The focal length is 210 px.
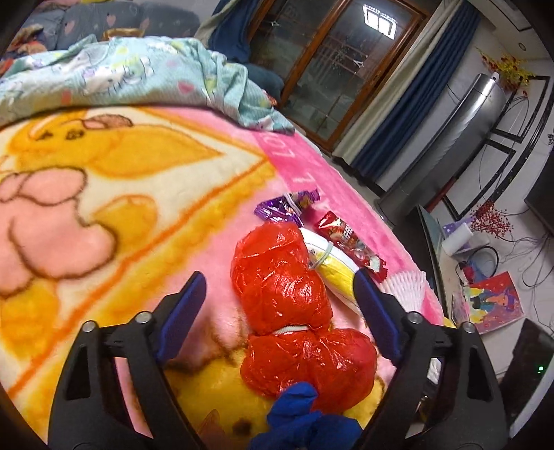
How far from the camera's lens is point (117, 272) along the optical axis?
0.363ft

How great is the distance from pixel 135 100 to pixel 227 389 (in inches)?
14.86

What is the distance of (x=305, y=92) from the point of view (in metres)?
2.144

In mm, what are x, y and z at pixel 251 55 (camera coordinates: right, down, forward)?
(-307, -2040, 2044)

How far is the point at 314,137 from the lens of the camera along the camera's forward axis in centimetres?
227.2

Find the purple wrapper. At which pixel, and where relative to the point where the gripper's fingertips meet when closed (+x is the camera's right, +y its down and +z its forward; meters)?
(284, 208), offset (0.008, -0.048, 0.090)

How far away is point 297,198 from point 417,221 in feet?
4.024

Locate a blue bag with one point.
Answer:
[301,412]

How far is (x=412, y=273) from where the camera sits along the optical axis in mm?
202

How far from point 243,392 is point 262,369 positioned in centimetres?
3.0

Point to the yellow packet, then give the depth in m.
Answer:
(334, 273), 0.168 m

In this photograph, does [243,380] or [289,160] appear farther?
[289,160]

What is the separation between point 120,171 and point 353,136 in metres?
2.098

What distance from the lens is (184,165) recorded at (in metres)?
0.211

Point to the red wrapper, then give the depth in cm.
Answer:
[350, 239], 23.1 cm

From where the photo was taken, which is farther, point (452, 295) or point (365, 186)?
point (365, 186)

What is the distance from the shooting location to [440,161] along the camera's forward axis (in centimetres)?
134.2

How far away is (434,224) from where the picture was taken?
3.622 feet

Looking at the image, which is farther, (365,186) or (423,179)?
(365,186)

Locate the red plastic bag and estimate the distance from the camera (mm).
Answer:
[280, 277], 115 mm

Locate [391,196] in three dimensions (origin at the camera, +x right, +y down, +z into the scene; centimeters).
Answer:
(105.0, -22.6, 174.9)

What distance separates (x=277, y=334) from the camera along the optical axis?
0.348ft
